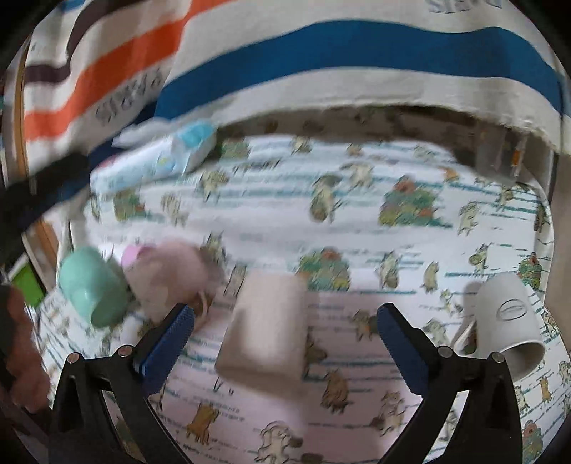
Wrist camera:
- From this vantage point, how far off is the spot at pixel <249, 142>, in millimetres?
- 313 millimetres
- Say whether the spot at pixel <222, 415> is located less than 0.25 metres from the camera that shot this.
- Yes
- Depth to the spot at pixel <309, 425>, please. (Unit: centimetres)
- 13.4 centimetres
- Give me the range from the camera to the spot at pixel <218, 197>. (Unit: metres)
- 0.250 metres
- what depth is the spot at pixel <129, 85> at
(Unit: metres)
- 0.205 metres
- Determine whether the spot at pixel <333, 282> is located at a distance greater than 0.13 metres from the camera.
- Yes
